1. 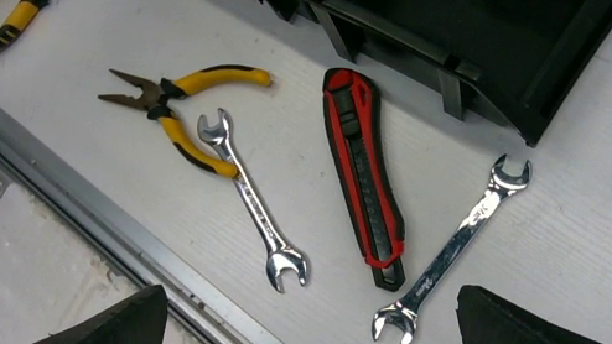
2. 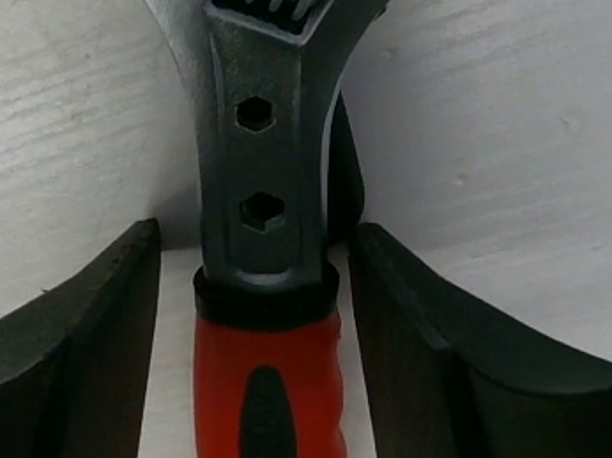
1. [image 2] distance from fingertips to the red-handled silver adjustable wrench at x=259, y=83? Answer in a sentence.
The separation between the fingertips and the red-handled silver adjustable wrench at x=259, y=83 measures 4.7 cm.
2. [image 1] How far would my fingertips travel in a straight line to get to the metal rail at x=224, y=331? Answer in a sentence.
The separation between the fingertips and the metal rail at x=224, y=331 measures 22.8 cm.
